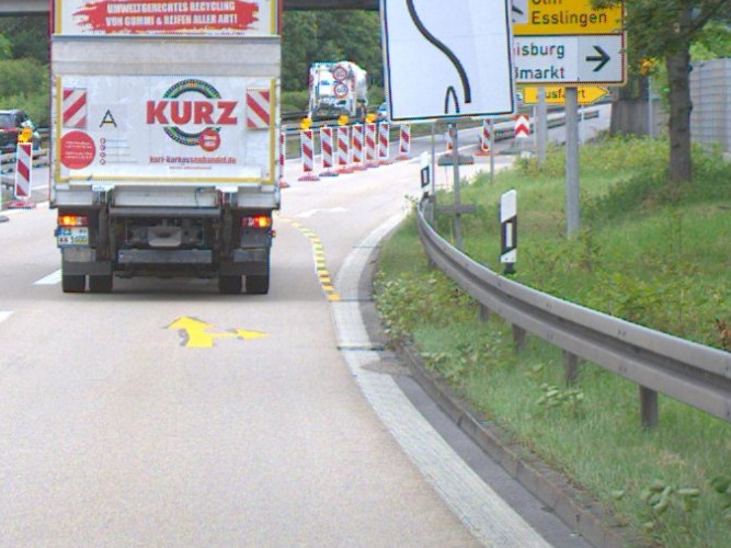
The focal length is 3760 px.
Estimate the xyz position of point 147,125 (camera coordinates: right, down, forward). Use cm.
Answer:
(-237, -160, 4071)

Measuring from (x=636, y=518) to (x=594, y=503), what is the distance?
1.02 metres

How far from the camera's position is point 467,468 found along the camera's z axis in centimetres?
2136

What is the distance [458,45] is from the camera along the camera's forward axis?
36.3m

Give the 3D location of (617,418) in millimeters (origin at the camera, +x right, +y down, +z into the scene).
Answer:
(1405, 796, 20988)

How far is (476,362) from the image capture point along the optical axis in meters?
27.7

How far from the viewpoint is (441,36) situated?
36.3 metres

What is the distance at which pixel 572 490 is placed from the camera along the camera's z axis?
19.4m

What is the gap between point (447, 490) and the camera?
65.7 ft

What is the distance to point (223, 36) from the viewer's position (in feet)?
119

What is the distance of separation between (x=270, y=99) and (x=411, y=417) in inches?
601

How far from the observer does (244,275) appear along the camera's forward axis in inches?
1669

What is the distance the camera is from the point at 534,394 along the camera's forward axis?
23.7 metres

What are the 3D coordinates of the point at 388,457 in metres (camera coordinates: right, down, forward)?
(0.14, 1.08, 22.17)
